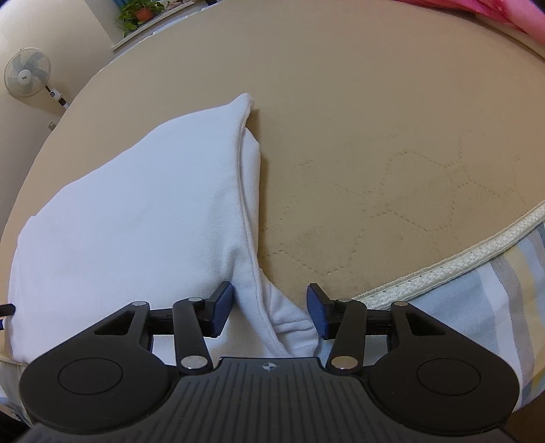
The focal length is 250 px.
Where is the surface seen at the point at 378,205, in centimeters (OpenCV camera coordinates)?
(7.9, -1.8, 18.0)

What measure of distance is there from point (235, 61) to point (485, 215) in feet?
1.479

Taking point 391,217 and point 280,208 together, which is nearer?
point 391,217

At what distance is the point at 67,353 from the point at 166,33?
4.442 feet

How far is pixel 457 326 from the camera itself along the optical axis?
0.398 ft

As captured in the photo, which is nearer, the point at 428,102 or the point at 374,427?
the point at 374,427

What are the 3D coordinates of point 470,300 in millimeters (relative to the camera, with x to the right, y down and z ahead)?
(129, 46, 125)

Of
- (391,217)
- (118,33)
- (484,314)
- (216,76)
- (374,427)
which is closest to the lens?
(374,427)

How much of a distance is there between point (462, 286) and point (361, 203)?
9.7cm

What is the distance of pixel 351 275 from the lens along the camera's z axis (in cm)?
16.2

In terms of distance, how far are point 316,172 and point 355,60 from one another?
8.88 inches

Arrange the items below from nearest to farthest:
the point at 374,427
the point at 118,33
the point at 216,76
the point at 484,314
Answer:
the point at 374,427
the point at 484,314
the point at 216,76
the point at 118,33

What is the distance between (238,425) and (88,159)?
55.1 cm

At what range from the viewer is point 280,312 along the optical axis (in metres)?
0.135

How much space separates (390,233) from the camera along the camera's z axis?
0.548 feet

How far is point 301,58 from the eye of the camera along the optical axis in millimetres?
335

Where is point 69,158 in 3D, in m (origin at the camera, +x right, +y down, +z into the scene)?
(-0.499, -0.176, 0.472)

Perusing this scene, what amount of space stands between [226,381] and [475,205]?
0.202 metres

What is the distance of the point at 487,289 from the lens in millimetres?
123

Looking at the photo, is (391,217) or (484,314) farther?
(391,217)

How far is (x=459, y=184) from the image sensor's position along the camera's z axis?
6.49 inches

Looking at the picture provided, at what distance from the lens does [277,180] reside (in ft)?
0.724

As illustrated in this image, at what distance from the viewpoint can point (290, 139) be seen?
243 mm
